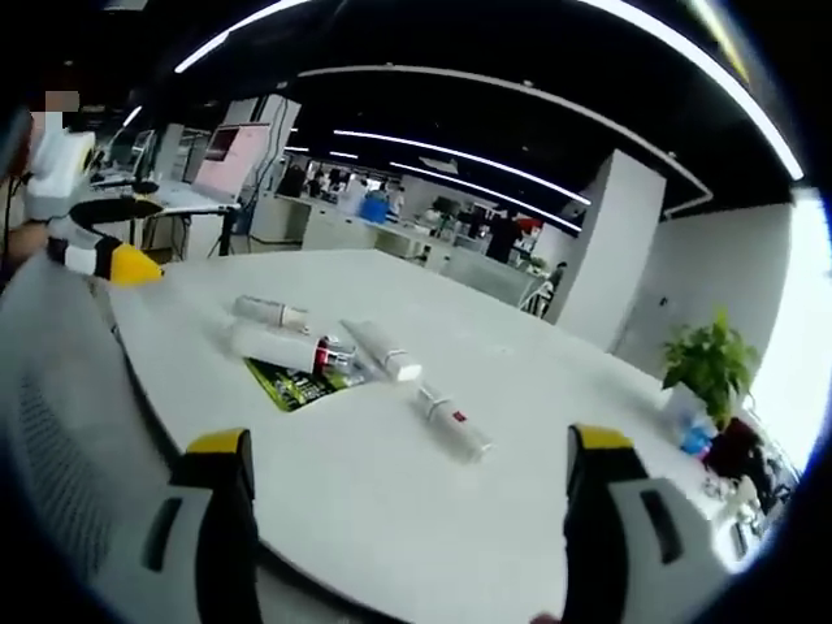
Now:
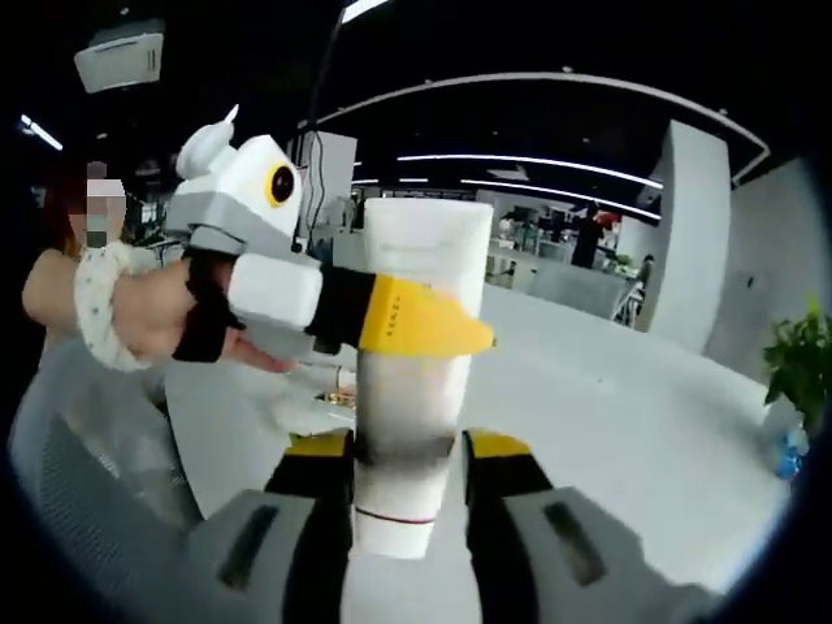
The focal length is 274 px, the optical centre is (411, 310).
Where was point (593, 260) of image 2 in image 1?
[507, 258]
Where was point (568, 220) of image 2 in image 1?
[489, 217]
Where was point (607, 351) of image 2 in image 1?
[511, 329]
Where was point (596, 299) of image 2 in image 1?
[505, 291]
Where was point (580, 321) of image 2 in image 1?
[488, 303]
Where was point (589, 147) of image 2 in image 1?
[526, 155]
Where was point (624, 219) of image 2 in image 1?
[545, 226]
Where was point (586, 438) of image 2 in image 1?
[493, 385]
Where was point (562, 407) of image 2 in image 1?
[471, 361]
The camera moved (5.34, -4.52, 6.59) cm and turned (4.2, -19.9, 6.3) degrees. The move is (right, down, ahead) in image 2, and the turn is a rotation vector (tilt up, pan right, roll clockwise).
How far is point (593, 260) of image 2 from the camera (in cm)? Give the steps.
In image 1: (507, 258)
Lens distortion: too large to triangulate
Estimated depth ≈ 329.1 cm
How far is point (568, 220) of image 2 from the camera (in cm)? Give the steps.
In image 1: (489, 217)
Lens distortion: too large to triangulate
Estimated depth ≈ 407.2 cm
